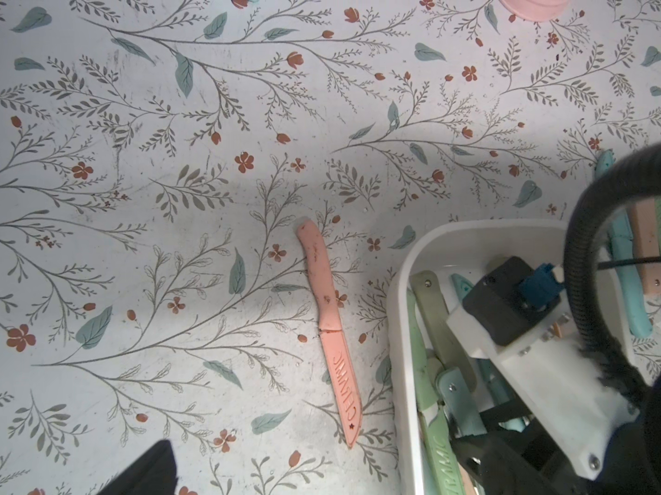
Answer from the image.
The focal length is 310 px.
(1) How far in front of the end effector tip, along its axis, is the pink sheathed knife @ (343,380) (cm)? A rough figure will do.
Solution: 12
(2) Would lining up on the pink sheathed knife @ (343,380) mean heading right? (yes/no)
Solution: yes
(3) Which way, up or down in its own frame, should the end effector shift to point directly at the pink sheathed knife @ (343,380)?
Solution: down
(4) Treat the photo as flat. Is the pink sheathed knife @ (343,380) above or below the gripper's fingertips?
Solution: above
